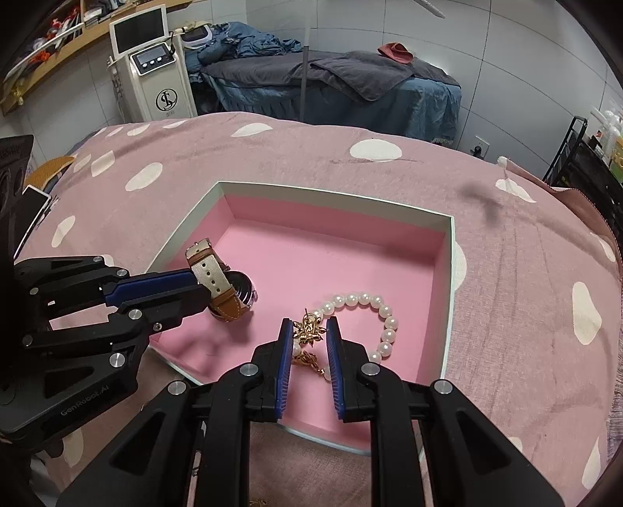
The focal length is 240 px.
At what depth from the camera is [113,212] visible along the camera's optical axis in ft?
0.822

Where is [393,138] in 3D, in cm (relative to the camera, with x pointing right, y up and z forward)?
(12.2, 18.4, 30.5)

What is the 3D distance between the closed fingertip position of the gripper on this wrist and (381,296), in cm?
6.1

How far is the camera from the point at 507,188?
0.709 ft

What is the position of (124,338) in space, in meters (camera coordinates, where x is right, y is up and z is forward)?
(-0.078, -0.031, 0.073)

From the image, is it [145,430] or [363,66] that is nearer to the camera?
[145,430]

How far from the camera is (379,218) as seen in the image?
0.170 m

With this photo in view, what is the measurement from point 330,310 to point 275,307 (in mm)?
41

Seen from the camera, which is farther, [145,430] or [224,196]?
[224,196]

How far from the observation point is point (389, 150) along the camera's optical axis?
281 millimetres

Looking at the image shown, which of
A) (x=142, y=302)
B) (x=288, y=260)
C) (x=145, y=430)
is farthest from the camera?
(x=288, y=260)

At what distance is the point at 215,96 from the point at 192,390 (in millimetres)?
1825

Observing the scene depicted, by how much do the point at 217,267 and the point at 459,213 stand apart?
222mm

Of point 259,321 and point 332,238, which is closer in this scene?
point 259,321

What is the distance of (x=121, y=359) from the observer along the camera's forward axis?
6.4 cm

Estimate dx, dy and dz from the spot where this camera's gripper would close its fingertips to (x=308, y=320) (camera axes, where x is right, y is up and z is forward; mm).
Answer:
(-3, -2, 28)

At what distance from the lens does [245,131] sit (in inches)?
13.28

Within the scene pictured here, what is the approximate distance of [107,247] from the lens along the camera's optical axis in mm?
214

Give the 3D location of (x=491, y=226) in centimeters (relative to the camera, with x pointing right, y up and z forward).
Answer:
(18.1, 3.6, 18.8)

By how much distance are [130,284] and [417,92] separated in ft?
2.624

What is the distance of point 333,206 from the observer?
6.98 inches

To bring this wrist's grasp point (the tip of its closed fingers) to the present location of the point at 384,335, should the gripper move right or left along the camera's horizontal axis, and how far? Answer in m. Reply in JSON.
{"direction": "right", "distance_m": 0.047}

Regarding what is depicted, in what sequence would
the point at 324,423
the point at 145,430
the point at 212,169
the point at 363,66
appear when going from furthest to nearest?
the point at 363,66, the point at 212,169, the point at 324,423, the point at 145,430

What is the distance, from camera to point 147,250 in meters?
0.211

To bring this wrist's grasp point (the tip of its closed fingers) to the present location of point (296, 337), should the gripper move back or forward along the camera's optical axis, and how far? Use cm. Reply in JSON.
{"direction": "forward", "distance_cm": 2.0}

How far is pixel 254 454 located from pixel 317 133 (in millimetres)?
377

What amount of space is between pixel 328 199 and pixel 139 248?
20.7 cm
